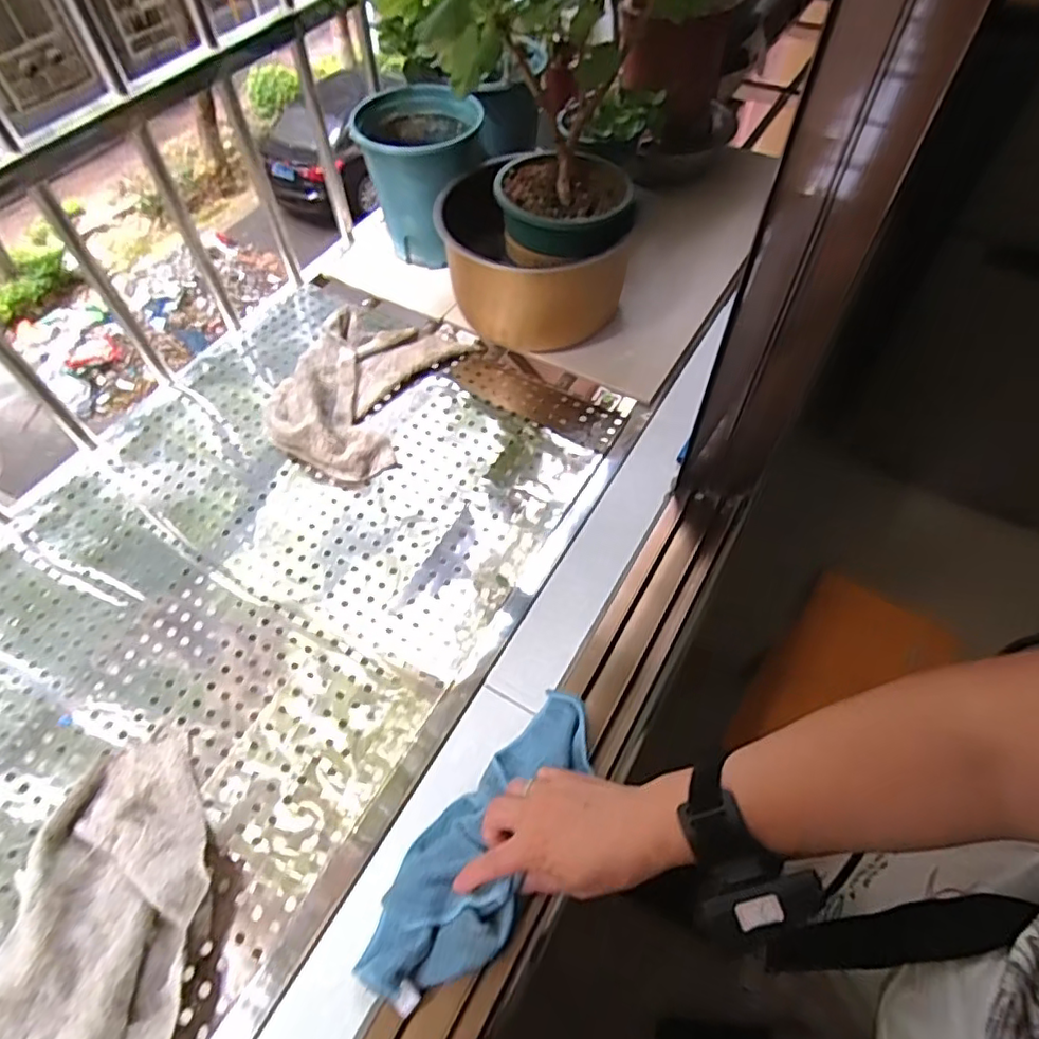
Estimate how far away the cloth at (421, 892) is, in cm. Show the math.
Opposite edges: (559, 692), (398, 1014)
Real span ≈ 27.2 cm
Span in pixels = √((559 - 398)² + (1014 - 692)²) = 360 px
Focal length ≈ 630 px
Distance = focal length × real span / span in pixels = 630 × 27.2 / 360 = 47.6 cm
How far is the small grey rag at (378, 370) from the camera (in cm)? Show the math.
Opposite edges: (446, 325), (332, 482)
Real span ≈ 22.6 cm
Span in pixels = √((446 - 332)² + (482 - 325)²) = 194 px
Distance = focal length × real span / span in pixels = 630 × 22.6 / 194 = 73.4 cm
